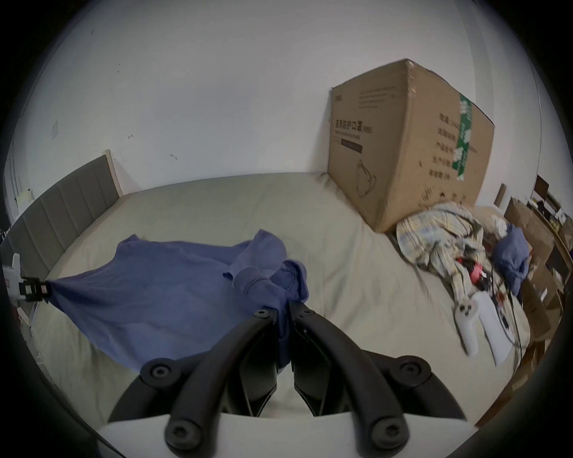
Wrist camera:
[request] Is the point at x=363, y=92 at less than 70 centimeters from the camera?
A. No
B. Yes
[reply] B
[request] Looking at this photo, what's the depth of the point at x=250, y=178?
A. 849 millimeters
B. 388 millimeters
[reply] A
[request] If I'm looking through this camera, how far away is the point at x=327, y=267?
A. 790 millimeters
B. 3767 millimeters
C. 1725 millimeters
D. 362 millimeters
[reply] D
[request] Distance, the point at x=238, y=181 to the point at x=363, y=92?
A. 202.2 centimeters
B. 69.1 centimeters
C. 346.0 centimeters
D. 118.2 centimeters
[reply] B
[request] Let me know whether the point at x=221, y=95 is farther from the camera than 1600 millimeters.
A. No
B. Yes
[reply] A
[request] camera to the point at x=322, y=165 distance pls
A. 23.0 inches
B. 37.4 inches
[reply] B
